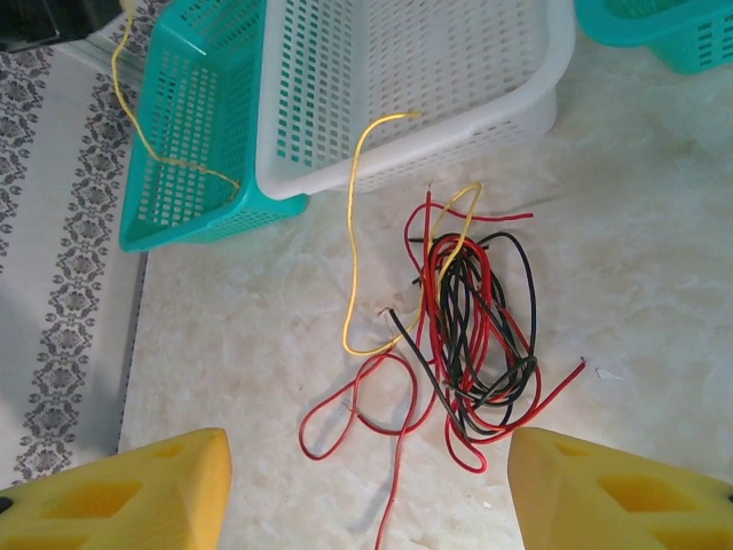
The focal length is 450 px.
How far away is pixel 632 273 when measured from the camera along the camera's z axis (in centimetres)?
29.0

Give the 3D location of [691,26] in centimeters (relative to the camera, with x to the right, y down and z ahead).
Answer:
(14.9, -11.6, 20.5)

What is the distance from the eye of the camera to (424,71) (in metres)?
0.425

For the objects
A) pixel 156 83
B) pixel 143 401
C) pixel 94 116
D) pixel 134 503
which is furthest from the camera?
pixel 94 116

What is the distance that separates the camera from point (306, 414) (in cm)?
44.3

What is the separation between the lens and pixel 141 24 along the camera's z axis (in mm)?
718

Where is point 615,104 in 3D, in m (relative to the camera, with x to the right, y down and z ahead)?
(0.177, -0.124, 0.317)

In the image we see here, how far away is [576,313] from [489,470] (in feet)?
0.417

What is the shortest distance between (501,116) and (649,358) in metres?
0.173

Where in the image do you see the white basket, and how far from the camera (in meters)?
[345,103], 0.463 meters

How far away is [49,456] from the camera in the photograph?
2.169 feet

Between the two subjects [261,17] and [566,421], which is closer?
[566,421]

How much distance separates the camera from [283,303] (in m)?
0.497

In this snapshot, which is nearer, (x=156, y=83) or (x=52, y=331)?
(x=156, y=83)

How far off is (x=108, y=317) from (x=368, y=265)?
1.775 ft

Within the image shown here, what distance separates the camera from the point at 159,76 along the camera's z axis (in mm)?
609

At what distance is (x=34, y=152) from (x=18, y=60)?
5.54 inches

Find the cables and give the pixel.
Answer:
(457, 300)

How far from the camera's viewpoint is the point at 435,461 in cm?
34.9
